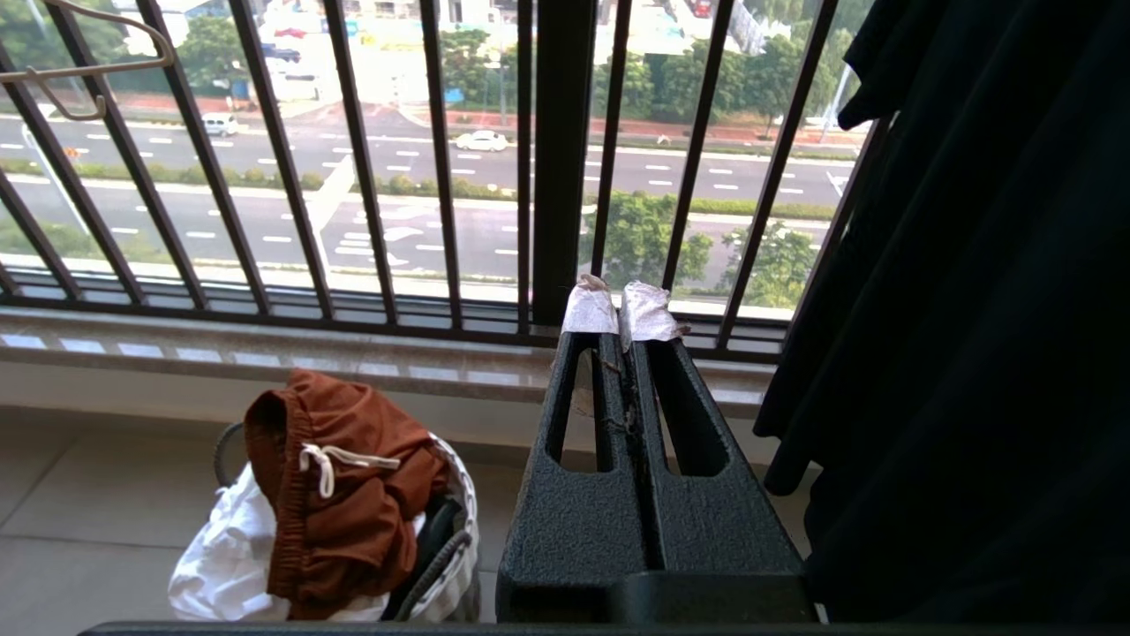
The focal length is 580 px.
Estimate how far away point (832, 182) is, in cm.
91.3
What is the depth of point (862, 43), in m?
0.483
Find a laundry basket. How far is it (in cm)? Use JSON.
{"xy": [441, 599], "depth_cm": 75.5}
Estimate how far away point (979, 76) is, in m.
0.388
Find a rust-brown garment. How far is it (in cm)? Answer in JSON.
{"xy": [342, 555], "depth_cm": 70.5}
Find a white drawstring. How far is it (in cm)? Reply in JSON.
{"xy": [315, 451], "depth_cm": 73.5}
